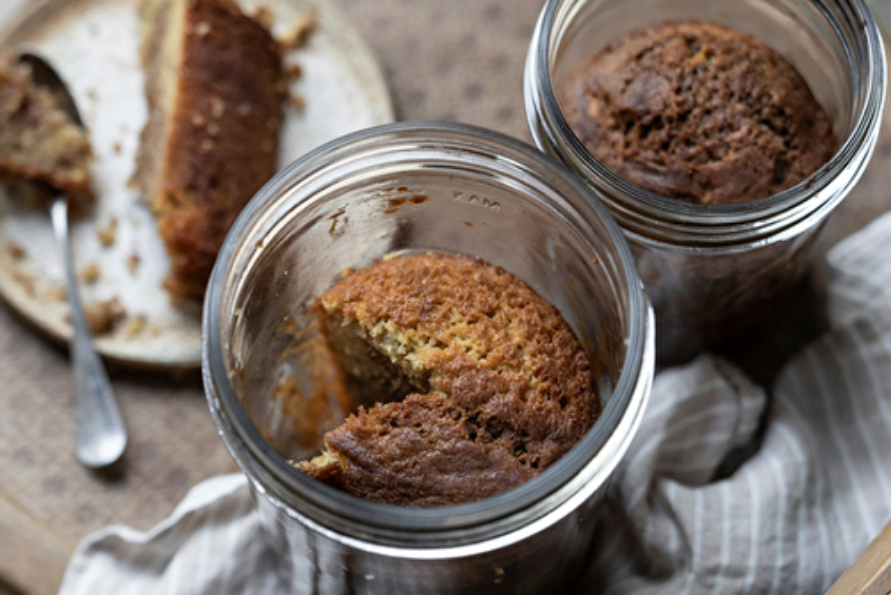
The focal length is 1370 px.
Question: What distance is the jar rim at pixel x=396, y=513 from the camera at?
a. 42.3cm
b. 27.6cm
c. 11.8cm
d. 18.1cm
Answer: b

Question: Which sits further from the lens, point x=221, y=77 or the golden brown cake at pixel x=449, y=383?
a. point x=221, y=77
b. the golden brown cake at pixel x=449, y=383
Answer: a

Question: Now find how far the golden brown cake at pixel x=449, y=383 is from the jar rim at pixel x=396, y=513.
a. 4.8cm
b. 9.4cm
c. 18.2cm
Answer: a

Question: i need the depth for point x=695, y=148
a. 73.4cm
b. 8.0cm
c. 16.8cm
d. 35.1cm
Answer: d

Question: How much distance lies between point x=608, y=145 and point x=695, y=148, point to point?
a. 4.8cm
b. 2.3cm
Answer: b

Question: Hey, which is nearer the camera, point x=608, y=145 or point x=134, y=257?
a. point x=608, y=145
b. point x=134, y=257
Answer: a

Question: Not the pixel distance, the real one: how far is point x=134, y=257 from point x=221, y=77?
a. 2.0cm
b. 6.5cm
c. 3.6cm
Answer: b

